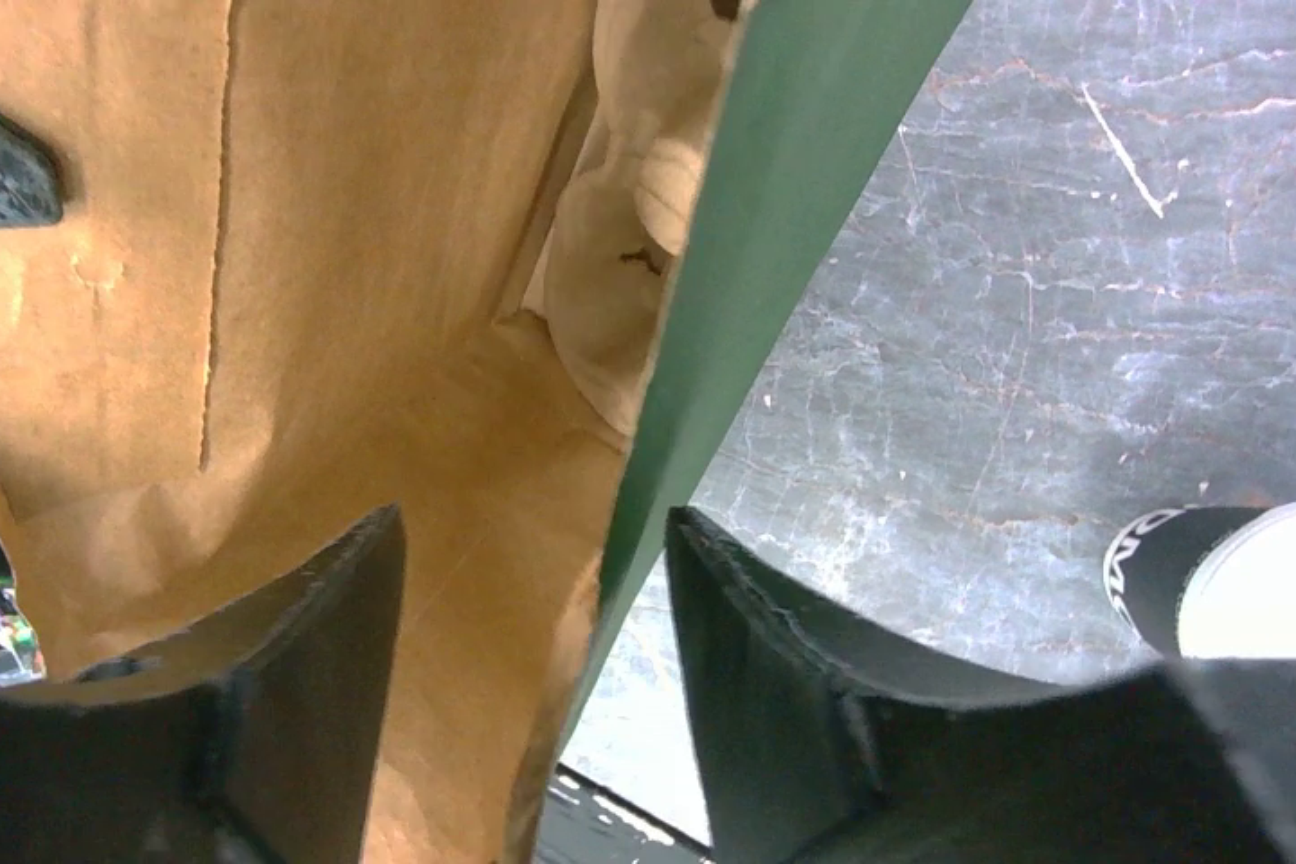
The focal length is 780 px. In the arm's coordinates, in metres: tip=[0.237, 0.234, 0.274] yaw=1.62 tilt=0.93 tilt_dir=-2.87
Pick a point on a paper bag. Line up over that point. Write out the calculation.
Paper bag: pixel (272, 364)
Spot straight below the gripper: (682, 470)
Gap right in the picture ≈ -0.066 m
Gap up in the picture ≈ 0.033 m
Picture right, in the arm's axes = (cos(yaw), sin(yaw)) = (cos(1.62), sin(1.62)) = (-0.049, 0.999)
Picture up, in the arm's axes = (-sin(yaw), cos(yaw)) = (-0.999, -0.049)
Move = gap right × picture right + gap up × picture up = -0.066 × (-0.049, 0.999) + 0.033 × (-0.999, -0.049) = (-0.030, -0.068) m
Target = tip + move = (0.237, 0.234) + (-0.030, -0.068) = (0.207, 0.166) m
Length of the move = √((-0.030)² + (-0.068)²) = 0.074 m
Lined up to begin with (within 0.02 m)? 0.074 ≥ 0.02, so no
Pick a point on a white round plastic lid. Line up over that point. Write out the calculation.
White round plastic lid: pixel (1242, 616)
Spot straight below the gripper: (682, 470)
Gap right in the picture ≈ 0.191 m
Gap up in the picture ≈ -0.042 m
Picture right, in the arm's axes = (cos(yaw), sin(yaw)) = (cos(1.62), sin(1.62)) = (-0.049, 0.999)
Picture up, in the arm's axes = (-sin(yaw), cos(yaw)) = (-0.999, -0.049)
Move = gap right × picture right + gap up × picture up = 0.191 × (-0.049, 0.999) + (-0.042) × (-0.999, -0.049) = (0.033, 0.193) m
Target = tip + move = (0.237, 0.234) + (0.033, 0.193) = (0.270, 0.427) m
Length of the move = √(0.033² + 0.193²) = 0.196 m
Lined up to begin with (within 0.02 m)? 0.196 ≥ 0.02, so no
